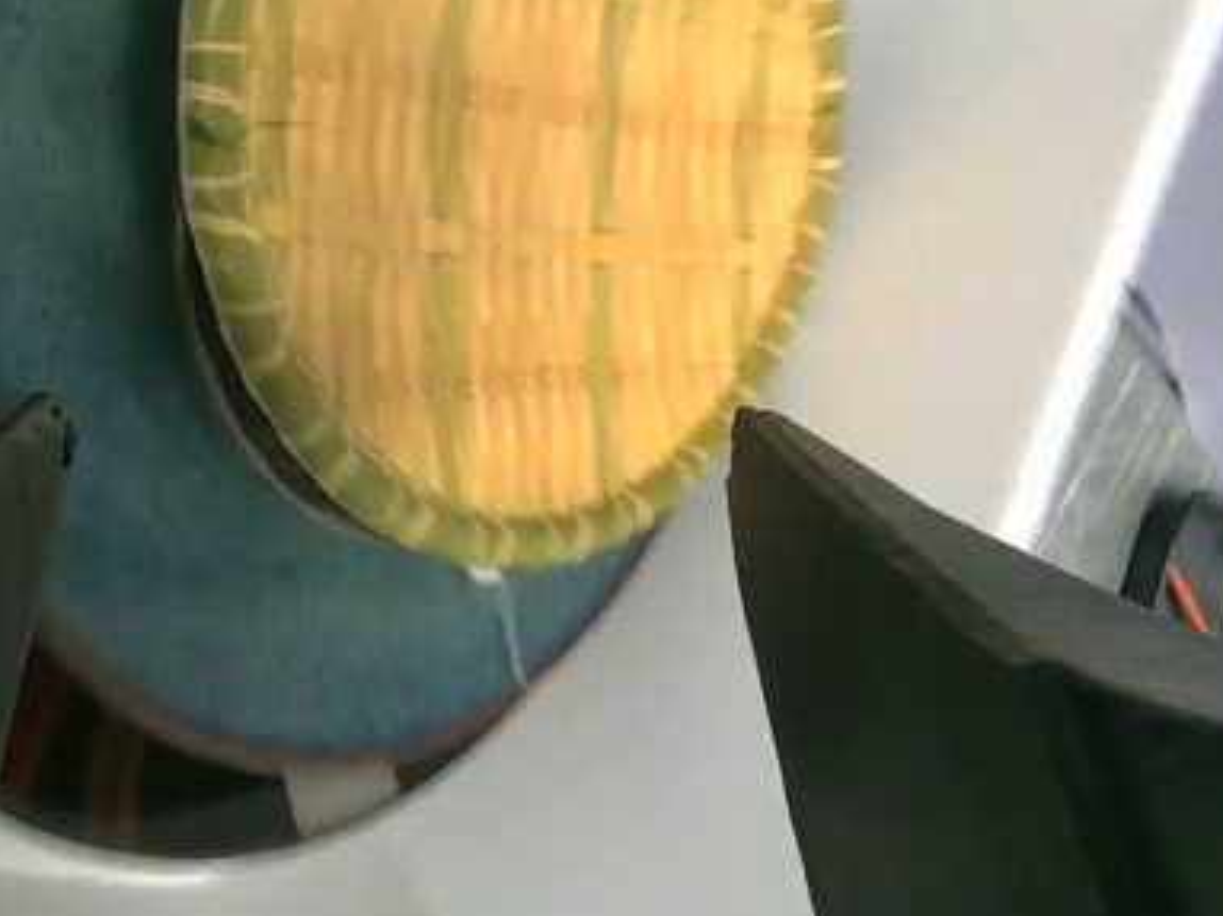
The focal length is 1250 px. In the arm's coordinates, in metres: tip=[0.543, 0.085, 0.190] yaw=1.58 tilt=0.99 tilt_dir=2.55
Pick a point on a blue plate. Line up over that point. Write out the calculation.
Blue plate: pixel (263, 633)
Spot straight below the gripper: (148, 353)
Offset right in the image ≈ 0.018 m
Offset up in the image ≈ -0.049 m
Image right, in the arm's axes = (cos(yaw), sin(yaw)) = (cos(1.58), sin(1.58)) = (-0.009, 1.000)
Image up, in the arm's axes = (-sin(yaw), cos(yaw)) = (-1.000, -0.009)
Move = offset right × image right + offset up × image up = 0.018 × (-0.009, 1.000) + (-0.049) × (-1.000, -0.009) = (0.049, 0.018) m
New position = tip + move = (0.543, 0.085) + (0.049, 0.018) = (0.592, 0.103) m
Length of the move = √(0.049² + 0.018²) = 0.052 m
Already lined up (within 0.02 m)? 0.052 ≥ 0.02, so no
